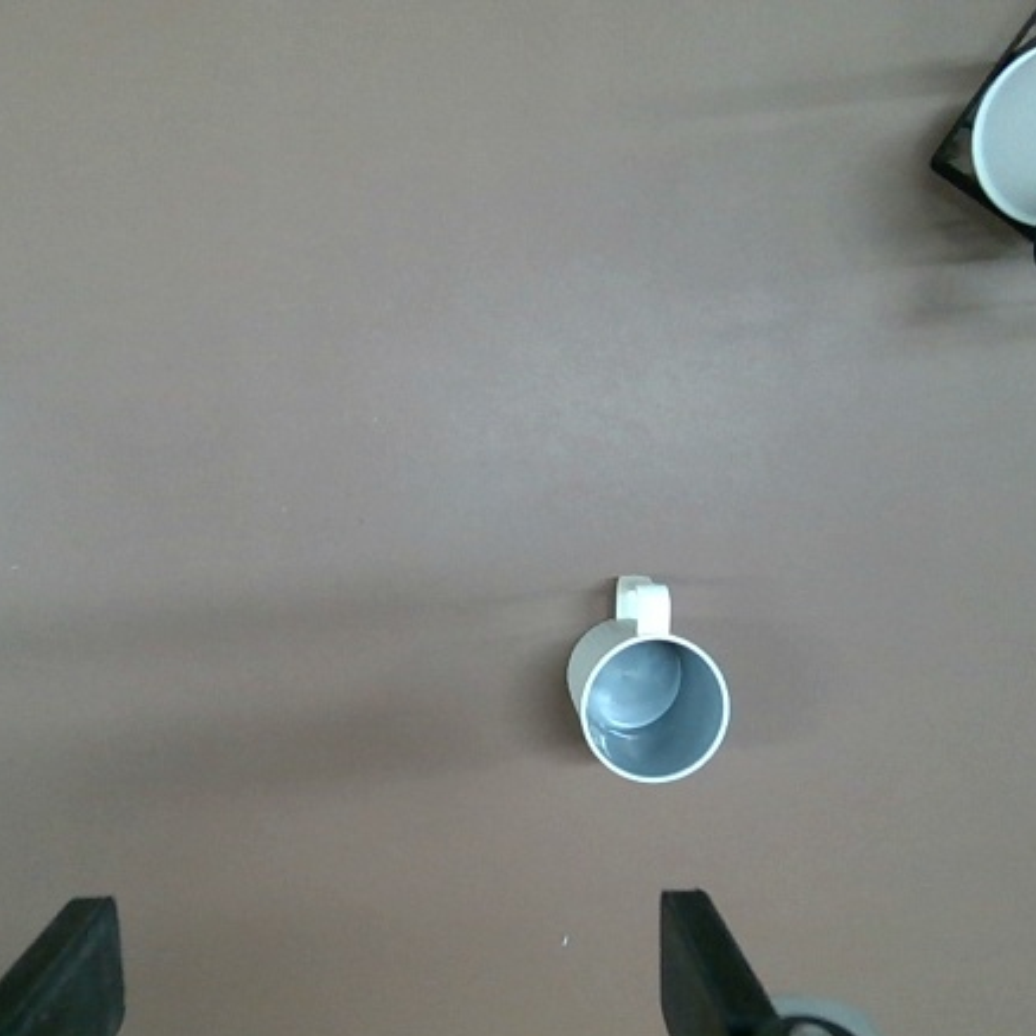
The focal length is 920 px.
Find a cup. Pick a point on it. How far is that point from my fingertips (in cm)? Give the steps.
Where the fingertips would meet: pixel (393, 906), depth ≈ 16.4 cm
Cup: pixel (650, 698), depth ≈ 58.8 cm
Ahead = object depth - fingertip depth = 58.8 - 16.4 = 42.4 cm
Right of the fingertips ≈ 13.7 cm
Down from the fingertips ≈ 2.1 cm
Total distance = √(ahead² + right² + down²) = √(42.4² + 13.7² + 2.1²) = 44.6 cm
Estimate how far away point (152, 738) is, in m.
0.607
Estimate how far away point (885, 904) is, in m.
0.608
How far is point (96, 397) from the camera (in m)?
0.585
